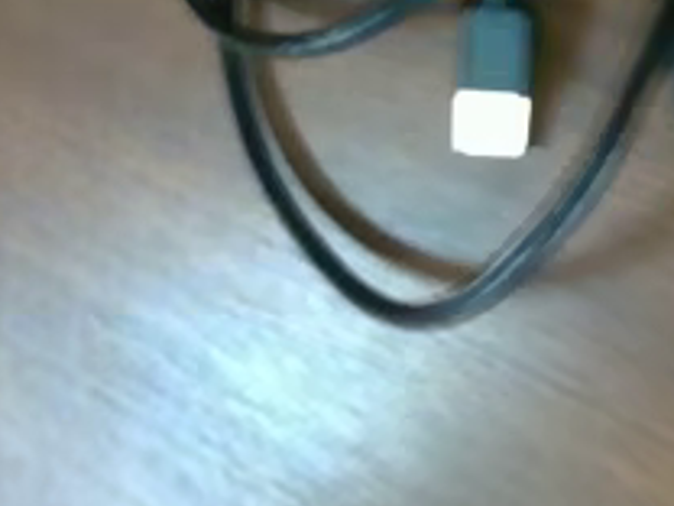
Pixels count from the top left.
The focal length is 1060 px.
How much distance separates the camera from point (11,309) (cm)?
36.3 cm
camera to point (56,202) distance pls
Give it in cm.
33.5 cm
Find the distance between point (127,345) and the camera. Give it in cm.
32.3 cm
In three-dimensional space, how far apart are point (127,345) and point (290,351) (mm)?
66 mm
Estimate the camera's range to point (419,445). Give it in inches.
9.8 in
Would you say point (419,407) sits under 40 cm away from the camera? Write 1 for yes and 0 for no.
1
